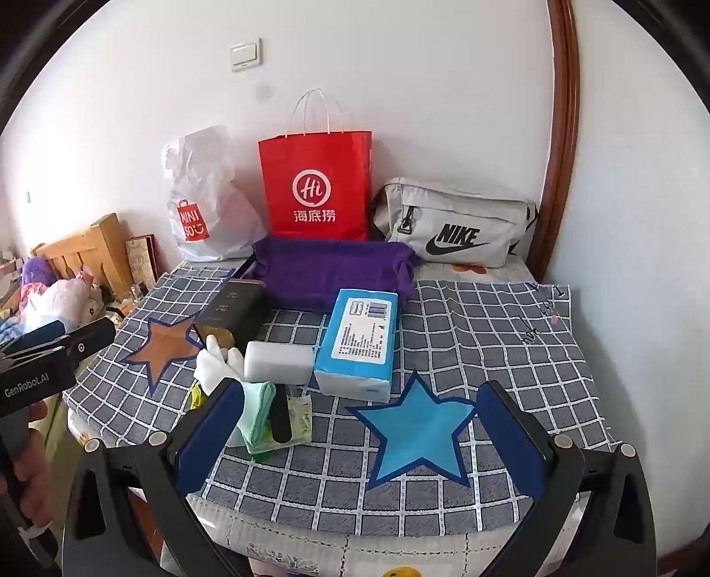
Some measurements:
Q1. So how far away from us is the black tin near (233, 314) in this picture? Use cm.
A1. ~37.0 centimetres

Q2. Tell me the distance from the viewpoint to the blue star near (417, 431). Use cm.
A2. ~29.2 centimetres

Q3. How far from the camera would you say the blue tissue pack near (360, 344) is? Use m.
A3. ~0.333 metres

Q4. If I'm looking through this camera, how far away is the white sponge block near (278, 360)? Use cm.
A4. ~29.9 centimetres

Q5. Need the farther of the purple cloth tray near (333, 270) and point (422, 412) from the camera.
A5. the purple cloth tray near (333, 270)

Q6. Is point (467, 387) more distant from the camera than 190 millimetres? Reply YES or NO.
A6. YES

